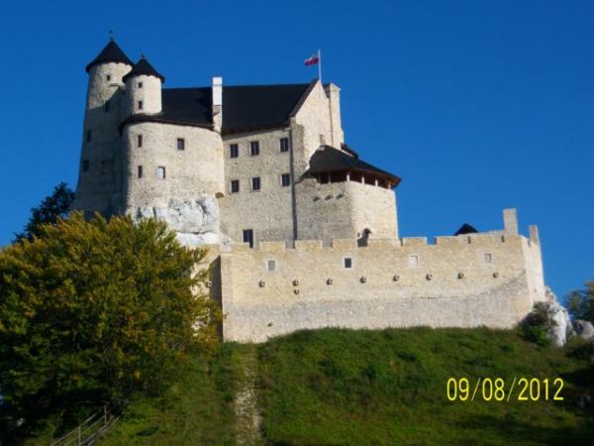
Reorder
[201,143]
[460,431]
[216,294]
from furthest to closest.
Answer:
[201,143]
[216,294]
[460,431]

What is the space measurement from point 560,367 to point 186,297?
1852 centimetres

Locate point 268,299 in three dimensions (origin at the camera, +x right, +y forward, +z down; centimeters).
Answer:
(-148, 4581, 403)

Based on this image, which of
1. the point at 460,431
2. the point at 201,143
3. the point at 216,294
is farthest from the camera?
the point at 201,143

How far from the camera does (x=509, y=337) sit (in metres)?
45.2

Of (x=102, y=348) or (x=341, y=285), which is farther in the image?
(x=341, y=285)

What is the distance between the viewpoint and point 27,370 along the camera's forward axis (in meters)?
36.4

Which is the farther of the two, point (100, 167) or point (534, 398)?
point (100, 167)

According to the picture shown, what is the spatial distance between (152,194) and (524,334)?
24.2 metres

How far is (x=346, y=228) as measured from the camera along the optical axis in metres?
54.0

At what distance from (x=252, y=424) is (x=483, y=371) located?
11.5 m

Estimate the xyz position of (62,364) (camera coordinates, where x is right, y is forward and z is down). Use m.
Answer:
(-9.66, 36.03, 5.82)

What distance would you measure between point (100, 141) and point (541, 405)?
34627 millimetres

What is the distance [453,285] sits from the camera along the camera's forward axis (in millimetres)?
46594

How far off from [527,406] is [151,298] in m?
17.4

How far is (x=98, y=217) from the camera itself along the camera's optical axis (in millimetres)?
41281

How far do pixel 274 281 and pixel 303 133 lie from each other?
14.5 meters

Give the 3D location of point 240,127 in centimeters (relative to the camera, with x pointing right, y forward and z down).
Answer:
(-379, 5819, -637)

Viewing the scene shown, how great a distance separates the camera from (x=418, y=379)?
40.9m

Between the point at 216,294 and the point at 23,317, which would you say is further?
the point at 216,294

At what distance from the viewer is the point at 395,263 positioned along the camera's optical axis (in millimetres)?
46844

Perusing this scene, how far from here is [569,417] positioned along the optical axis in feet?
125

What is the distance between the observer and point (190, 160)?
56375 millimetres
